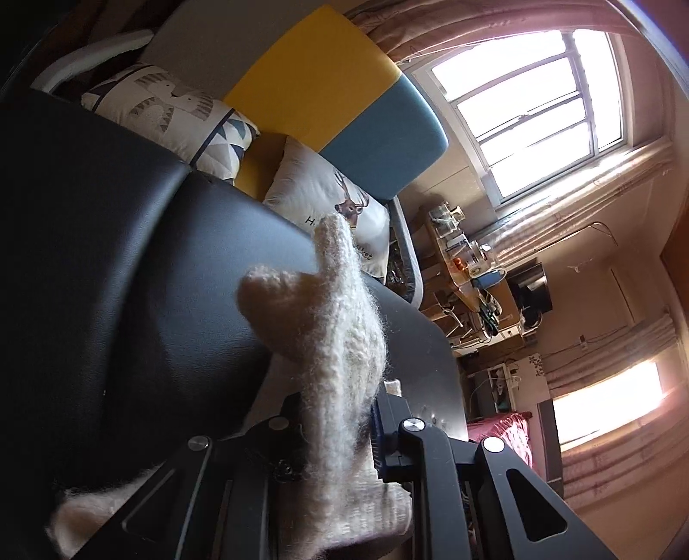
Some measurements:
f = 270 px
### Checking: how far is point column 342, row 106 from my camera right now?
0.7 m

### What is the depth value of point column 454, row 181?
1.3 m

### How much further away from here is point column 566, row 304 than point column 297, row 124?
1.5 m

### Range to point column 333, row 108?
0.7 m

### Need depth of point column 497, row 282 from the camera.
1.9 m

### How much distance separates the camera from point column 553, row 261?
1.9 m

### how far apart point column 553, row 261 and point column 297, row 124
2.4 m

